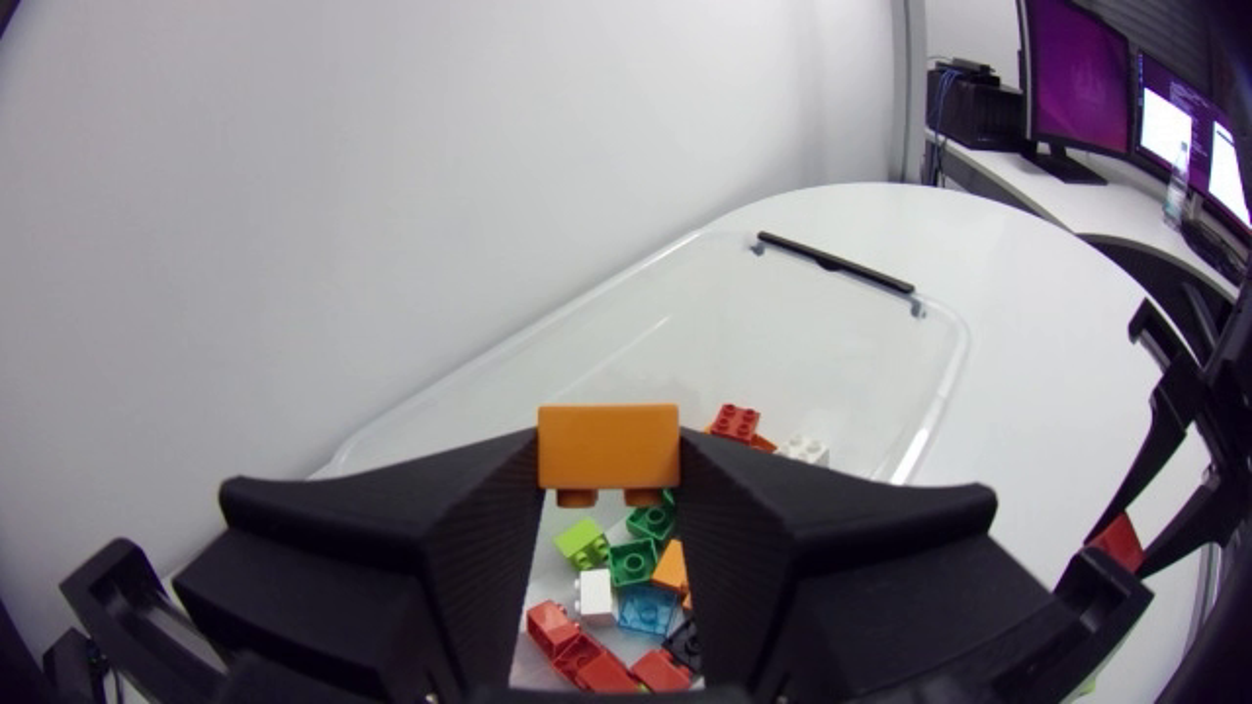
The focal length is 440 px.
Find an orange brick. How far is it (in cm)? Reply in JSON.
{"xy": [609, 446], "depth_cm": 9.3}
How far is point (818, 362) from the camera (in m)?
0.26
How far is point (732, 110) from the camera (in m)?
0.66
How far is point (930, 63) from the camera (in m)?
1.01
